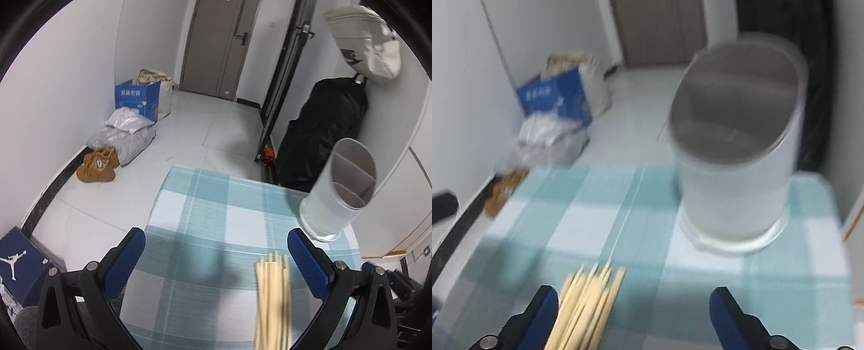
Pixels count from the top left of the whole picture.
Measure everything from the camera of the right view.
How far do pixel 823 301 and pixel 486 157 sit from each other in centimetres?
132.5

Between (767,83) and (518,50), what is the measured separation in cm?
148.0

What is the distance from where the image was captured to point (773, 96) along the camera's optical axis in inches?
6.88

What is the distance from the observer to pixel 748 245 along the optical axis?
0.216m

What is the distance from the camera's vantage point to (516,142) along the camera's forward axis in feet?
4.086

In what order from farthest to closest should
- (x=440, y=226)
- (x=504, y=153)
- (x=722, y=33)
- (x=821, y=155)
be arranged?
(x=722, y=33)
(x=504, y=153)
(x=440, y=226)
(x=821, y=155)

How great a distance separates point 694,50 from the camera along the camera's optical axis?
7.206ft

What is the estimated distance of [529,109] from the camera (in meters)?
1.283

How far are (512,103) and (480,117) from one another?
9.10 inches

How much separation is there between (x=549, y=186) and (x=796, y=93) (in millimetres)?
329

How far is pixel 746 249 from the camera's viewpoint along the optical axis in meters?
0.216

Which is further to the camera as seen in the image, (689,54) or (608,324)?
(689,54)

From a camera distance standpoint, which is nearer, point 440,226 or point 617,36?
point 440,226

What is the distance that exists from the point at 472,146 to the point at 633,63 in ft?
6.092

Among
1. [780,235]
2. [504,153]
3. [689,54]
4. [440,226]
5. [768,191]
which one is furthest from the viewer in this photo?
[689,54]

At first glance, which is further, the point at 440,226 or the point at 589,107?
the point at 589,107

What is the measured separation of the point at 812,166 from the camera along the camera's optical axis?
38.1 cm

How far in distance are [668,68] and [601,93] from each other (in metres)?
0.996

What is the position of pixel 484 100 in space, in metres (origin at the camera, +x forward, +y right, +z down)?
(1.045, -0.779, -0.403)

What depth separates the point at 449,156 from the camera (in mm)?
872

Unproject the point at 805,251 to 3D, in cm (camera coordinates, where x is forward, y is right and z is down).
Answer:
(21.0, 15.7, 6.7)

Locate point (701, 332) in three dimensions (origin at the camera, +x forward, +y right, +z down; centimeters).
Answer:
(17.0, 4.5, 12.1)

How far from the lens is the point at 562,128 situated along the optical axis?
1191 mm
